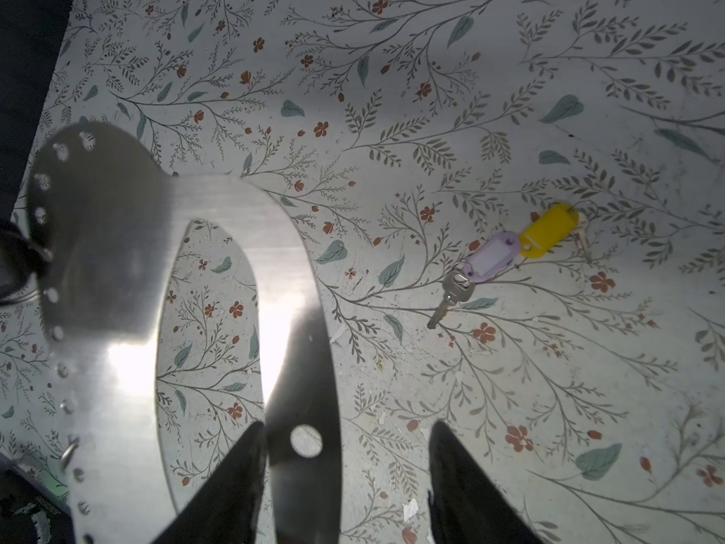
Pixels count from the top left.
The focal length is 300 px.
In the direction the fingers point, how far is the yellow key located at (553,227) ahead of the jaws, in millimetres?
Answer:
164
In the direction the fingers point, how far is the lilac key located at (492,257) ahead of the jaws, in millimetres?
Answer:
165
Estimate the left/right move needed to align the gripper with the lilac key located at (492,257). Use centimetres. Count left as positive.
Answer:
-11.4
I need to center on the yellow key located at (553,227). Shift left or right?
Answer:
right
